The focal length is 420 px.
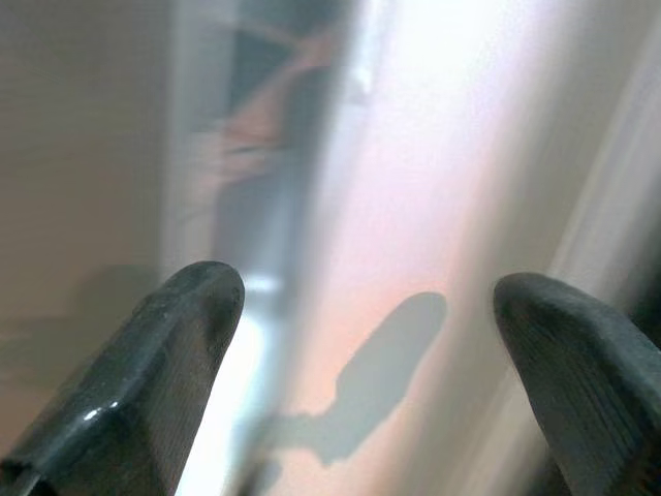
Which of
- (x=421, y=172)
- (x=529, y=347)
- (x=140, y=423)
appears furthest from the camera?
(x=421, y=172)

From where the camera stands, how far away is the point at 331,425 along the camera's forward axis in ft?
0.491

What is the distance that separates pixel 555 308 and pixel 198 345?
6.6cm

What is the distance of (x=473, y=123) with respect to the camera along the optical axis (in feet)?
0.376

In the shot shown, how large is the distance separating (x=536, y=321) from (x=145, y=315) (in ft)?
0.237

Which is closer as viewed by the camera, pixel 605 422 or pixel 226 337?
pixel 605 422

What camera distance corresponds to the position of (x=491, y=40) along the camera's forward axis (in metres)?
0.107

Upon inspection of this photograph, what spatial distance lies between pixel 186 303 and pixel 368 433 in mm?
103

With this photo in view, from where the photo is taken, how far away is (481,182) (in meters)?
0.120

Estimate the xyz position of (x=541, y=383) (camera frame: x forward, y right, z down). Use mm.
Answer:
(80, 40, 26)

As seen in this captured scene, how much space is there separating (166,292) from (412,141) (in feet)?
0.243

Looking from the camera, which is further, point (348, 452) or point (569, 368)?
point (348, 452)

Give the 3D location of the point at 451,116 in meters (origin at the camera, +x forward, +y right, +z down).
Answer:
(0.113, 0.032, -0.036)

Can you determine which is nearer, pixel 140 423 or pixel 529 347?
pixel 140 423

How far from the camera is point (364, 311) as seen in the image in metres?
0.132

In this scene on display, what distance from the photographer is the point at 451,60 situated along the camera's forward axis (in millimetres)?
108

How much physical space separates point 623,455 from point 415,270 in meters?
0.073

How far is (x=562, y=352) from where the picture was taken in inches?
2.92

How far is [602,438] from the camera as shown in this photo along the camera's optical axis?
0.064 metres

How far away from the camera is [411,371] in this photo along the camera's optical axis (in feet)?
0.466

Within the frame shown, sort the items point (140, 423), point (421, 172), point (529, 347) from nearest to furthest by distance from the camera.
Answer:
point (140, 423) < point (529, 347) < point (421, 172)

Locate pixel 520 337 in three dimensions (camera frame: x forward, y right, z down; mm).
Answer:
(87, 39, 18)

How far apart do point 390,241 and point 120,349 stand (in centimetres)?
8.0
